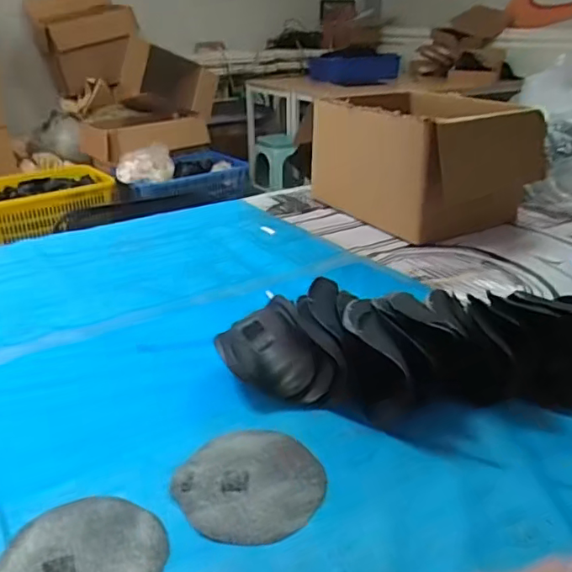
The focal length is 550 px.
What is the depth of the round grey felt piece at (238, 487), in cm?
57.9
